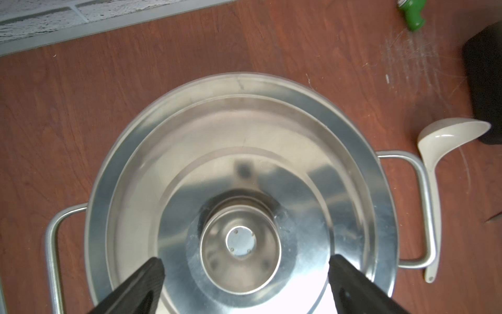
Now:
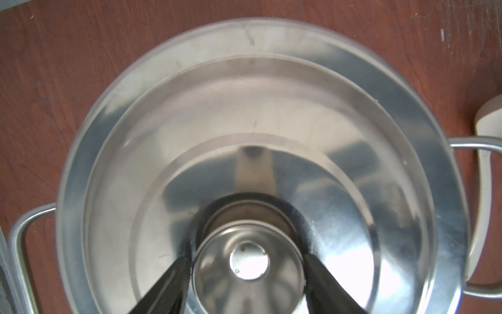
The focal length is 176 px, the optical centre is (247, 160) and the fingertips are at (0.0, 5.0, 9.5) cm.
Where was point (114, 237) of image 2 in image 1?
[137, 226]
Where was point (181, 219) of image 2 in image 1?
[190, 210]
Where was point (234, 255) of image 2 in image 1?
[229, 236]
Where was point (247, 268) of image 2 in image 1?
[239, 247]
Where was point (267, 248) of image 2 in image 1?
[254, 230]
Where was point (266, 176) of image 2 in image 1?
[253, 177]
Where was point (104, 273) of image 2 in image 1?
[125, 257]
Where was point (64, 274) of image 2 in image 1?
[88, 261]
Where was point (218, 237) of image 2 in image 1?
[218, 219]
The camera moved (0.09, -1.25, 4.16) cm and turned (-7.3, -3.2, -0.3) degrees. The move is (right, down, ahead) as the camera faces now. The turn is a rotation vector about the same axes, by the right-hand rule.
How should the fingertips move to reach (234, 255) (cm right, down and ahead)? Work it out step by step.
Same point in image 1: (229, 236)
Lens distortion: small
With the camera's turn undone = (229, 236) rotated by (7.3, 3.2, 0.3) degrees = (239, 210)
Shift in y = 210 − 255 = -45 px
Pixels from centre = 210 − 160 = 50 px
Depth = (focal length × move down − pixels from centre × move ahead) / shift = (176 × (-1.25) − 50 × 4.16) / (-45) = (-220 − 208) / (-45) = -428 / (-45) = 9.5 cm
Right of the camera ≈ -0.7 cm
Down from the camera ≈ 4.8 cm
From the fingertips = (right, down, depth) − fingertips = (-0.7, 4.8, 9.5) − (0.0, 5.0, 9.5) = (-0.7, -0.2, 0.0) cm
Between the fingers? yes
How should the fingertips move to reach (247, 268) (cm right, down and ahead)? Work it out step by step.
Same point in image 1: (239, 247)
Lens distortion: small
With the camera's turn undone = (239, 247) rotated by (7.3, 3.2, 0.3) degrees = (249, 221)
Shift in y = 221 − 268 = -47 px
Pixels from centre = 221 − 160 = 61 px
Depth = (focal length × move down − pixels from centre × move ahead) / shift = (176 × (-1.25) − 61 × 4.16) / (-47) = (-220 − 253.76) / (-47) = -473.76 / (-47) = 10.1 cm
Right of the camera ≈ 0.0 cm
Down from the camera ≈ 5.8 cm
From the fingertips = (right, down, depth) − fingertips = (0.0, 5.8, 10.1) − (0.0, 5.0, 9.5) = (0.0, 0.8, 0.6) cm
Between the fingers? yes
